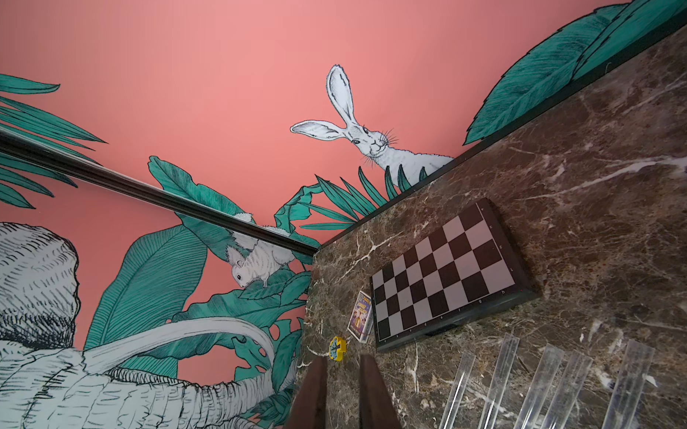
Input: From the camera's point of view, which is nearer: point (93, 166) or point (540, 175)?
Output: Point (540, 175).
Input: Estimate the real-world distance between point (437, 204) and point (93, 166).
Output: About 908 mm.
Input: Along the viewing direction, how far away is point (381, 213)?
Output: About 643 mm.
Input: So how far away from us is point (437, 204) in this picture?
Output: About 491 mm.
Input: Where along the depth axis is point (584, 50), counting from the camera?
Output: About 346 mm.
